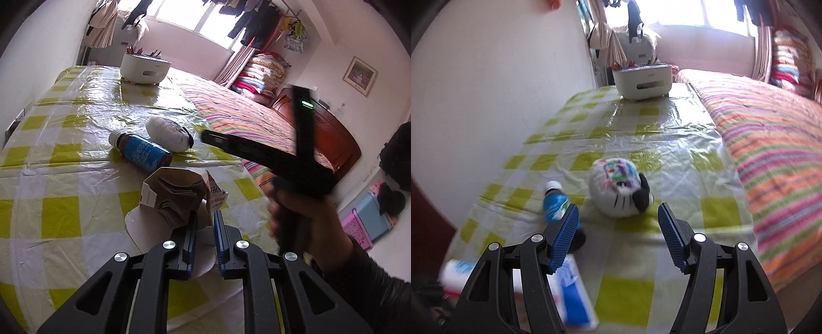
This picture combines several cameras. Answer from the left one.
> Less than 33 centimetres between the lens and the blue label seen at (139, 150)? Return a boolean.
true
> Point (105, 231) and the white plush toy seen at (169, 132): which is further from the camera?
the white plush toy seen at (169, 132)
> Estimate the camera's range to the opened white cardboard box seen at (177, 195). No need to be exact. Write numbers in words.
twelve centimetres
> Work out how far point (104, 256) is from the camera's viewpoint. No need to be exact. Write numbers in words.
twelve centimetres
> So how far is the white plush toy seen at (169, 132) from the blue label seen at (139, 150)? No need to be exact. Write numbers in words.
eight centimetres
